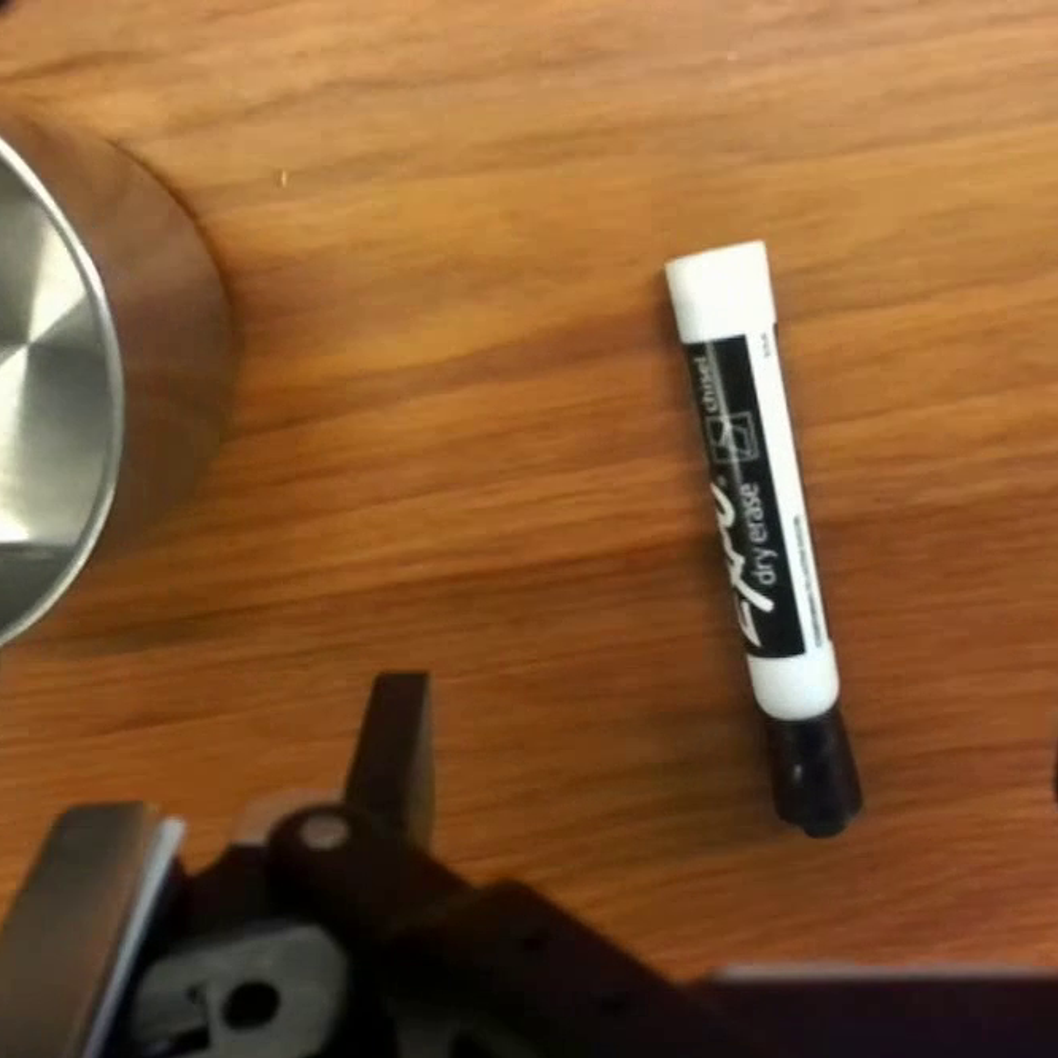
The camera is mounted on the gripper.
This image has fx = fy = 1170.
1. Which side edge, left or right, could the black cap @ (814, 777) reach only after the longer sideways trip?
left
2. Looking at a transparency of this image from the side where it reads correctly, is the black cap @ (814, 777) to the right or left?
right
